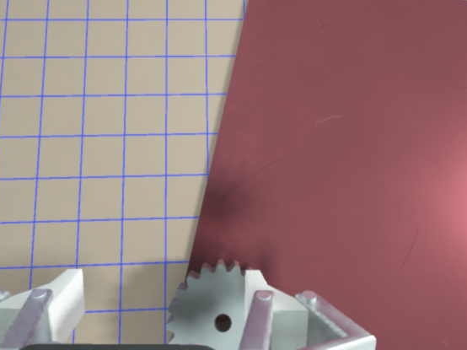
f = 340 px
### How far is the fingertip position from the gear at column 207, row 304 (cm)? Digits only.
2.9

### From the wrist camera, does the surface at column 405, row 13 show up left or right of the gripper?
right

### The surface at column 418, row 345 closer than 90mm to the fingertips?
no

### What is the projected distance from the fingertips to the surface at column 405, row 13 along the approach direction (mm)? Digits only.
85

